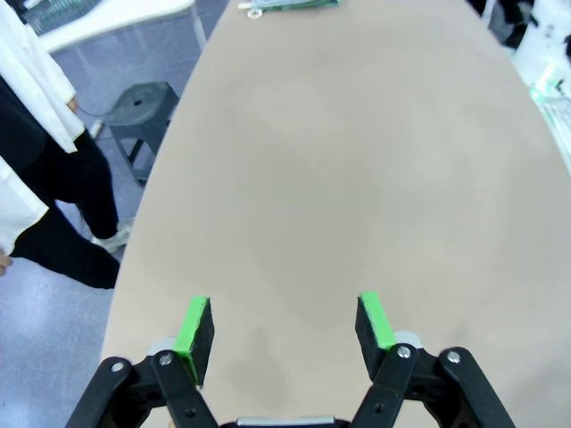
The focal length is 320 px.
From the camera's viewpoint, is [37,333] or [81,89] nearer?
[37,333]

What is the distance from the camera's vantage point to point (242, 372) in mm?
274

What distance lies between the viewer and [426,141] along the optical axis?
381 millimetres

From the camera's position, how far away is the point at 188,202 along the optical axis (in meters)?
0.372

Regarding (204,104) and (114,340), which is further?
(204,104)

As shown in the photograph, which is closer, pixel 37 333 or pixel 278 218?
pixel 278 218

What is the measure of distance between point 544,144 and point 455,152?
17.3 cm

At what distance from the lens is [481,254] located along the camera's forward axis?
30.2cm

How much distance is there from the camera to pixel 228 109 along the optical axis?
44.4cm

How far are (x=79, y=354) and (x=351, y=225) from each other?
1.400m

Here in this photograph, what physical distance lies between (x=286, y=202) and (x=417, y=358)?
0.276 m

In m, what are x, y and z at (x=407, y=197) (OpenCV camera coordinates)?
(0.136, -0.025, 0.344)

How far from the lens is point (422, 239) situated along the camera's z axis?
1.045ft

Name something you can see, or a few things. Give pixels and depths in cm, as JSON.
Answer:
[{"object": "bare tan table", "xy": [357, 178], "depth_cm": 36.3}]

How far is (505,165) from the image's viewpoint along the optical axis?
353mm

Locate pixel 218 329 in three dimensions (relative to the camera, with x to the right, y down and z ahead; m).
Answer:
(-0.065, 0.106, 0.296)

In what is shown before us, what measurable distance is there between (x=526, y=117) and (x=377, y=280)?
37.6 centimetres

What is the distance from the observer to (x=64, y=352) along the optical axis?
1148 millimetres
